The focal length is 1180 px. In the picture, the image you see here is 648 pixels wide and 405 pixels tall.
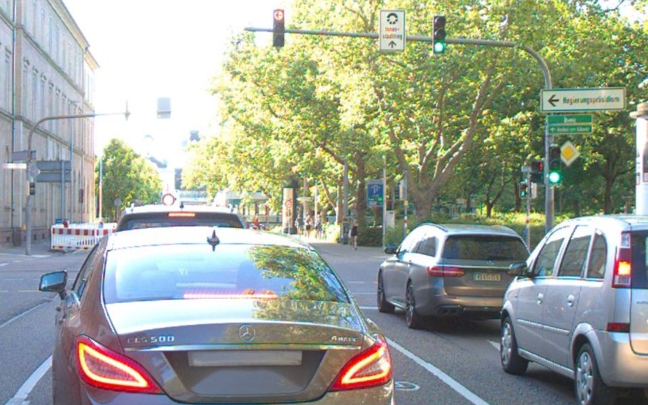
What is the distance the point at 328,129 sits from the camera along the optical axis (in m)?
66.3

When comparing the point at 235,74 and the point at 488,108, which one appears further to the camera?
the point at 235,74

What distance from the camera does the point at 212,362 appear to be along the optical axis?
223 inches

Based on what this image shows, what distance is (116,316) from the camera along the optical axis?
18.6 ft

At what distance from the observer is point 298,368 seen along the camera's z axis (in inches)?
226

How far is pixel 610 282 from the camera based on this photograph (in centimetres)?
960

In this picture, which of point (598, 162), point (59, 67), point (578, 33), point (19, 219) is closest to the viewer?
point (578, 33)

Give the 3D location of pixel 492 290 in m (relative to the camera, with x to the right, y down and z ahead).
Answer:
(2.30, 1.15, 16.38)

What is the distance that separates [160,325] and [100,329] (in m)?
0.29

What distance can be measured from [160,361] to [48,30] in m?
62.6

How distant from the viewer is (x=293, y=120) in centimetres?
6816

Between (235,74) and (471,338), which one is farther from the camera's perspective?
(235,74)

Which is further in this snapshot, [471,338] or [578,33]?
[578,33]

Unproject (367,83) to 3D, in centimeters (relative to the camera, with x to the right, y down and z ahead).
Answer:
(170, -455, 4765)

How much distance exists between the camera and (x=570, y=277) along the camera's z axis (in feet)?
35.0

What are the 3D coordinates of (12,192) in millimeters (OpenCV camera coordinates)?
(-14820, -441, 54853)

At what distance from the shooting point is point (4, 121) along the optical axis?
52.6 meters

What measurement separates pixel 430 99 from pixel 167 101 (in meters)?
10.8

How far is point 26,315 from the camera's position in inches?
724

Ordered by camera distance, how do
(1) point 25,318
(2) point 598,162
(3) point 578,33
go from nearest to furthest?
(1) point 25,318
(3) point 578,33
(2) point 598,162

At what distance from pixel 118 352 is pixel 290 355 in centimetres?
83

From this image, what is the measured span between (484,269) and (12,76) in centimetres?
4278

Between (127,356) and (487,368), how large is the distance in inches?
290
